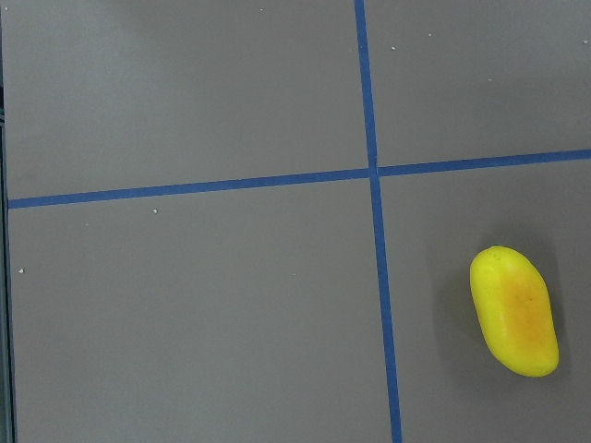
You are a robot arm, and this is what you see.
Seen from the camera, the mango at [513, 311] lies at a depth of 0.36 metres.
